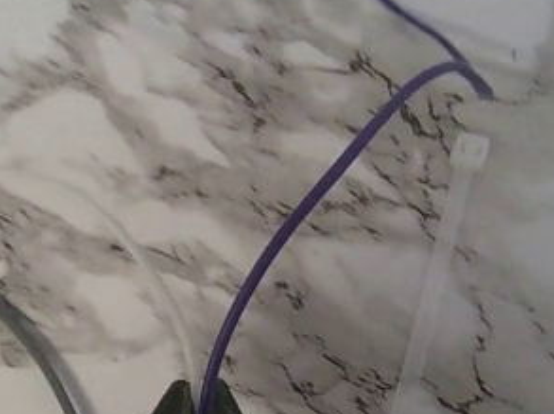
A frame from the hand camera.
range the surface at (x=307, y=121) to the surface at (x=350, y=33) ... 26 mm.
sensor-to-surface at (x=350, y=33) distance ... 194 mm.
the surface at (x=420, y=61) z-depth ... 191 mm.
